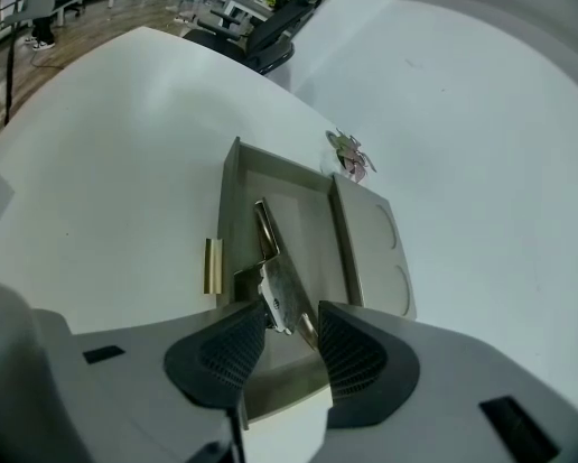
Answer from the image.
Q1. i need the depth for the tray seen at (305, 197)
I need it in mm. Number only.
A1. 233

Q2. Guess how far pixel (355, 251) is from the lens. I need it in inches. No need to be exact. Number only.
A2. 8

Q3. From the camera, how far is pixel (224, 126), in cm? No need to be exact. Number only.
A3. 20

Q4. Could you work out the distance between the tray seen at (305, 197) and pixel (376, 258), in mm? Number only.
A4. 134

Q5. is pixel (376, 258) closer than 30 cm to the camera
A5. Yes.

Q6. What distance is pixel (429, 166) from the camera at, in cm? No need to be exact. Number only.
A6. 27

